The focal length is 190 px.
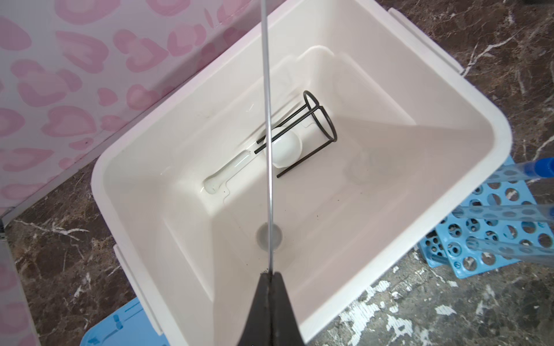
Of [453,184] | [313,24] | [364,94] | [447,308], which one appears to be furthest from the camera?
[447,308]

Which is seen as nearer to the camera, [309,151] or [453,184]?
[453,184]

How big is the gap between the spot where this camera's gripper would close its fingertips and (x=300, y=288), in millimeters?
129

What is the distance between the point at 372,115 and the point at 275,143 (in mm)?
152

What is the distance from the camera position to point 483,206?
0.25m

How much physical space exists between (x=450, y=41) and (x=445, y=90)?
0.30 m

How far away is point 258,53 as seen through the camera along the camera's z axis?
214 millimetres

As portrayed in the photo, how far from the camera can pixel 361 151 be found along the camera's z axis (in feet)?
1.11

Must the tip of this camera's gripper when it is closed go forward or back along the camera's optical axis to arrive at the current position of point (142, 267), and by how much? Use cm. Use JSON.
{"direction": "forward", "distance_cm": 7.7}

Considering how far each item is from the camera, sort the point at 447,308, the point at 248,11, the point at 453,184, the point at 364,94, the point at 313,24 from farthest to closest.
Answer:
the point at 248,11
the point at 447,308
the point at 364,94
the point at 313,24
the point at 453,184

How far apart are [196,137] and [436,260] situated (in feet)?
1.22

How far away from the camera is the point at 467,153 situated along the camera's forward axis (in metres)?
0.17

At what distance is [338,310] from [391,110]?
211mm

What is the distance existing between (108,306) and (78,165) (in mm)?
269

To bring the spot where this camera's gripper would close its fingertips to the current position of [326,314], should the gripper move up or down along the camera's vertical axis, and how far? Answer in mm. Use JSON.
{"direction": "down", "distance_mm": 51}

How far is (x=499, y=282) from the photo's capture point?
11.28 inches

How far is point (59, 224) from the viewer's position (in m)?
0.38

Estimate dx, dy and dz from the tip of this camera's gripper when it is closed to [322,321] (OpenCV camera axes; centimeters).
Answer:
(4.1, 5.6, 5.5)

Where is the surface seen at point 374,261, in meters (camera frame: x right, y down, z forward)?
(0.082, 0.065, 0.152)

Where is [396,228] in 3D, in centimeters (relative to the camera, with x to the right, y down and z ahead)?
(10.8, 4.5, 16.5)

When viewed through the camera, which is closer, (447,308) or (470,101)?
(470,101)

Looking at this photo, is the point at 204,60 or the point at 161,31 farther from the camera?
the point at 204,60

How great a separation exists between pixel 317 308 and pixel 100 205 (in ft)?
0.70

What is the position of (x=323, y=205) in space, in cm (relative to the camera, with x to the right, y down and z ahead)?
(9.0, 5.2, 32.9)

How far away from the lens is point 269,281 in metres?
0.09

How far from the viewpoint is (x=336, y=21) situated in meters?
0.22

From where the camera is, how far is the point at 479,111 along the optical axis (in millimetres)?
162
